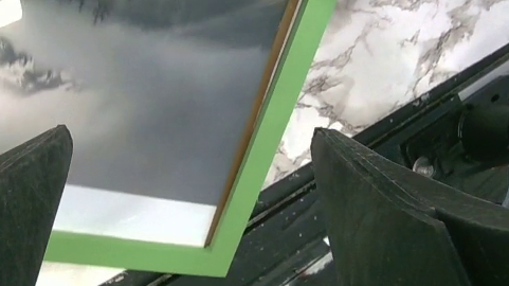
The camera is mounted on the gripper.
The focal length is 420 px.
**Question:** Robot, is the green strip under 0.33 m from your finger tips?
**Answer:** Yep

